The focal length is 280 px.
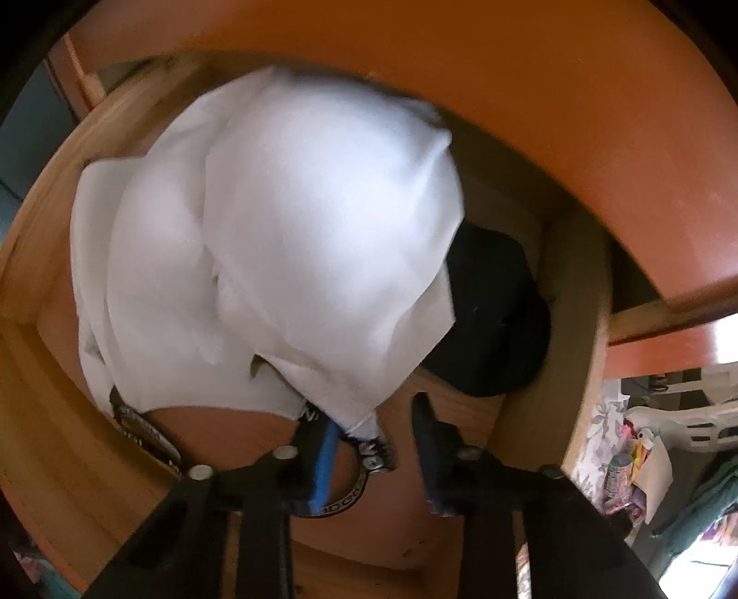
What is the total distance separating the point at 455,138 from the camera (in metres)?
0.166

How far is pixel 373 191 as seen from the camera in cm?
9.4

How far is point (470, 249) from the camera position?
13.6 cm

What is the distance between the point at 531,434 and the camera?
11.3 centimetres

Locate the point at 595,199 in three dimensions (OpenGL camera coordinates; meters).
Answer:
(0.070, 0.039, -0.062)

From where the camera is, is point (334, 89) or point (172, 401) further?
point (172, 401)

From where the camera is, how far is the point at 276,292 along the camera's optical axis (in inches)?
3.61

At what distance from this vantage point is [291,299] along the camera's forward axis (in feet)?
0.302

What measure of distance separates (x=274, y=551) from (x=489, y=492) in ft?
0.182

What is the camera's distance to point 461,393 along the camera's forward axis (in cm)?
15.1

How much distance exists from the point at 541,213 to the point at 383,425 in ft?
0.648

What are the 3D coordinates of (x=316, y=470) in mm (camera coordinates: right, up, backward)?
(-17, -42, -73)

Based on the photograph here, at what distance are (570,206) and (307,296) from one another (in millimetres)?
192

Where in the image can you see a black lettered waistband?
(373,451)

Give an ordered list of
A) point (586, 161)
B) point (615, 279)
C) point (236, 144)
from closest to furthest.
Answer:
point (586, 161) → point (236, 144) → point (615, 279)

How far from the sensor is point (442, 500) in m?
0.068

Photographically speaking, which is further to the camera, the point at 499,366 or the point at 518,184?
the point at 518,184

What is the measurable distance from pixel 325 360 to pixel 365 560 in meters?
0.157
